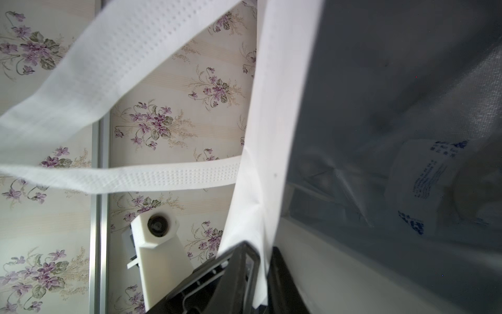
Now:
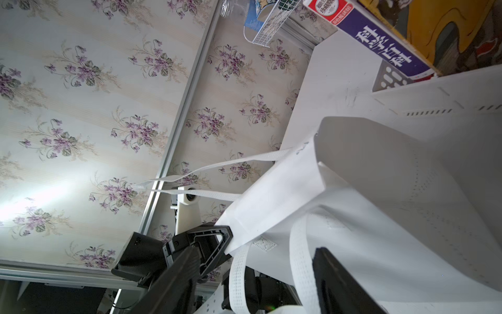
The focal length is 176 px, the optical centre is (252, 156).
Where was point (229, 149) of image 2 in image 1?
[192, 149]
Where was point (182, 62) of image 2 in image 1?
[76, 42]
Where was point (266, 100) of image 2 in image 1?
[219, 74]
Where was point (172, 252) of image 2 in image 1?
moved
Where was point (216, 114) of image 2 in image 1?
[157, 108]
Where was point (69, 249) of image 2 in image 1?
out of view
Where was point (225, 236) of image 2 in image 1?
moved
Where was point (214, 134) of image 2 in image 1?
[164, 136]
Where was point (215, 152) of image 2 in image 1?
[174, 159]
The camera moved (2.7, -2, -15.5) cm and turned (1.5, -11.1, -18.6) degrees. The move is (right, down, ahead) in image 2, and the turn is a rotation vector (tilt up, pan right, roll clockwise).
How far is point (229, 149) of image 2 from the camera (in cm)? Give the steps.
Match in image 1: (192, 149)
Lens distortion: small
With the camera's turn undone = (192, 149) rotated by (-1.5, 11.1, 18.6) degrees = (232, 141)
Disparity in y = 141 - 149 = -8 px, too small to triangulate
Depth: about 70.2 cm
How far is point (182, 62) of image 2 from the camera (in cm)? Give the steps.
Match in image 1: (76, 42)
Lens distortion: small, but non-square pixels can throw off triangulation
Depth: about 61.3 cm
